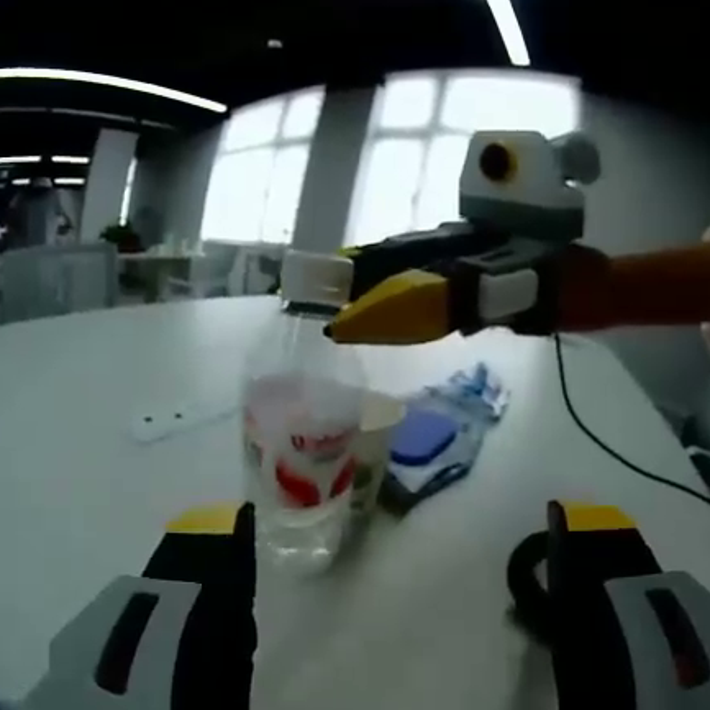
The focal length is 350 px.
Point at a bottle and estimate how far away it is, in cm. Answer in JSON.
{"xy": [302, 389], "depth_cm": 14.0}
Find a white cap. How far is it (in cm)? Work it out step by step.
Position in the image: (317, 277)
Opposite edges: (281, 273), (351, 283)
Apparent span = √((351 - 281)² + (283 - 273)²) = 71 px
Physical span ≈ 3.0 cm
Depth = focal length · physical span / apparent span = 350 · 3.0 / 71 = 14.8 cm
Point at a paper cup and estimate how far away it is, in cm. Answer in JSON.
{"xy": [382, 412], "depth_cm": 23.8}
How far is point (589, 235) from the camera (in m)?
1.942
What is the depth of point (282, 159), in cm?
299.6
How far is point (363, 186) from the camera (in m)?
2.674
